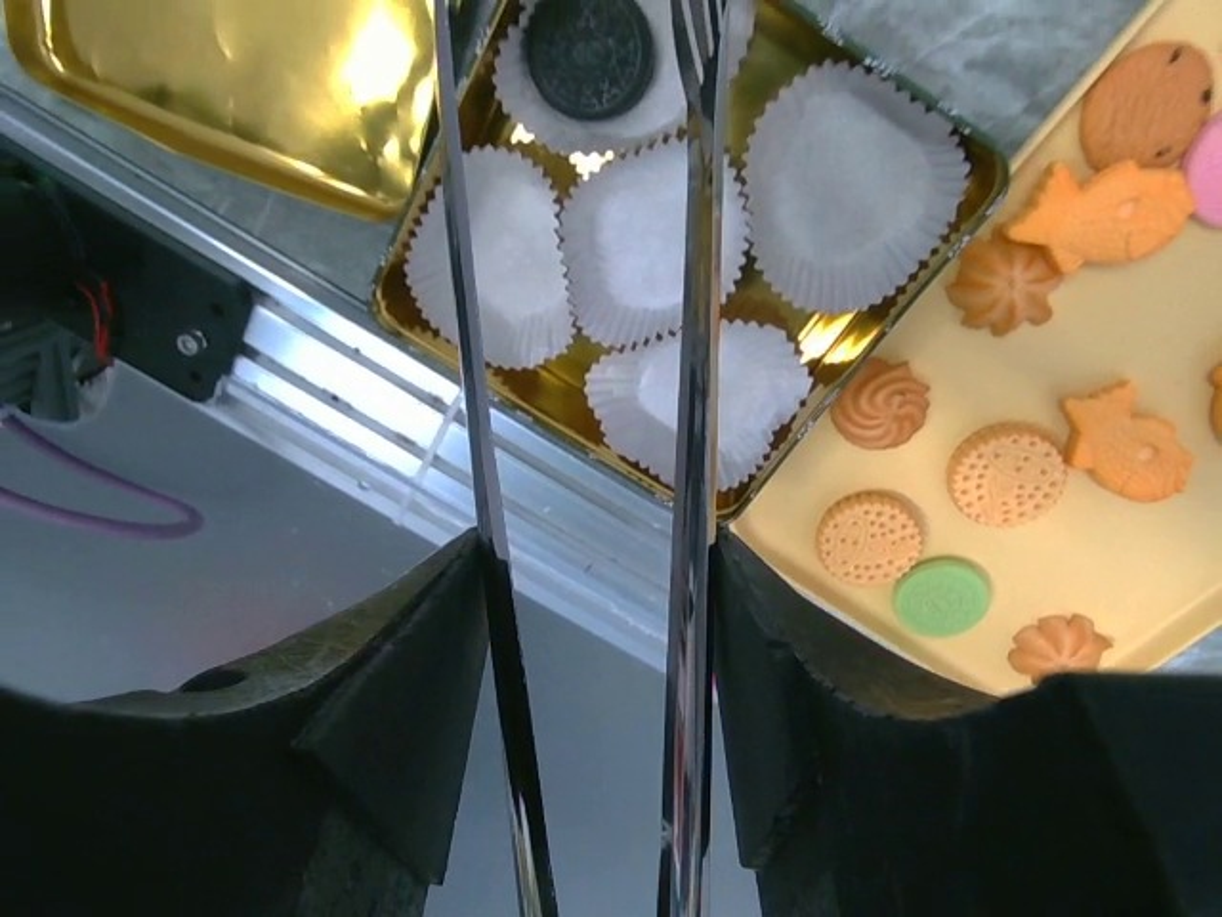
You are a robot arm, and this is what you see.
How wide is the golden round cookie at (867, 539) where the fingers would close on it in centimeters? 4.8 cm
Which is nearer in depth, the yellow tray at (1117, 562) or the black cookie at (587, 46)? The black cookie
